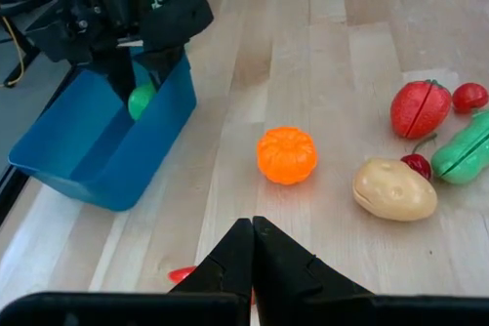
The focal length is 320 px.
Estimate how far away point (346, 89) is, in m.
0.33
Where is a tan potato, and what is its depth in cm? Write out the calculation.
Position in the image: (393, 193)
Opposite edges: (361, 168), (426, 217)
Size in pixels = √((426 - 361)² + (217 - 168)²) = 81 px
Real size ≈ 5.5 cm
Depth = focal length · real size / size in pixels = 320 · 5.5 / 81 = 21.7 cm
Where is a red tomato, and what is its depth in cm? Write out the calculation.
Position in the image: (469, 98)
Opposite edges: (470, 83), (470, 112)
Size in pixels = 112 - 83 = 29 px
Real size ≈ 2.5 cm
Depth = focal length · real size / size in pixels = 320 · 2.5 / 29 = 27.6 cm
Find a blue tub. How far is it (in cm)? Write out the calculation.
Position in the image: (90, 151)
Opposite edges: (65, 90), (167, 152)
Size in pixels = √((167 - 65)² + (152 - 90)²) = 119 px
Real size ≈ 13.8 cm
Depth = focal length · real size / size in pixels = 320 · 13.8 / 119 = 37.1 cm
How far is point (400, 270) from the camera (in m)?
0.22
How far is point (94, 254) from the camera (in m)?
0.30
